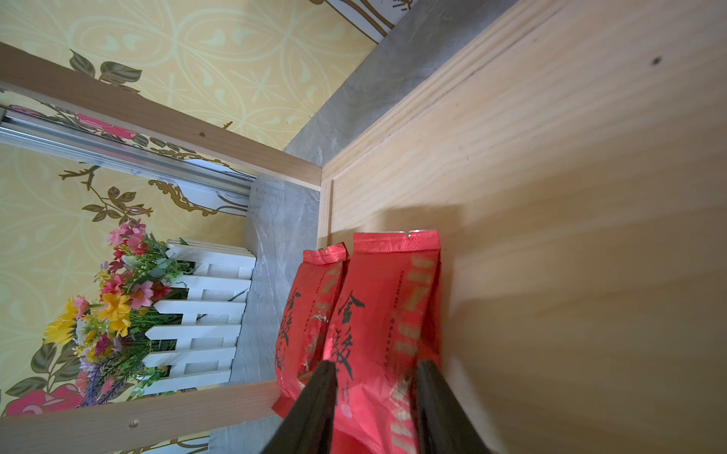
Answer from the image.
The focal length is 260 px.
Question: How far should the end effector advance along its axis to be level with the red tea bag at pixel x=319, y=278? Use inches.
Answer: Around 2.8 in.

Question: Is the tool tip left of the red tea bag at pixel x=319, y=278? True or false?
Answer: False.

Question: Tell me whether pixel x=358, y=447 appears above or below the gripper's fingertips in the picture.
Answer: Below.

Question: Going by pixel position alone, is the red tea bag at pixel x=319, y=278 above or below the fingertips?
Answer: Above.

